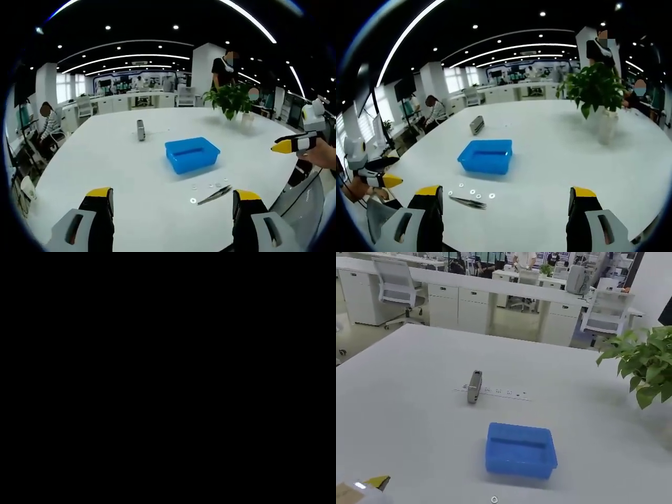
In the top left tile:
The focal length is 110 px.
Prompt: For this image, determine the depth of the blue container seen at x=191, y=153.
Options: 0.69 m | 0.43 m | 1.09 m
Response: 0.43 m

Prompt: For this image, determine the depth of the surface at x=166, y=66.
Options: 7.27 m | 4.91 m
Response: 4.91 m

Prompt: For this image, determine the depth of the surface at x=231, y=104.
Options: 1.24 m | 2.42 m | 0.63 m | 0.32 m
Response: 0.63 m

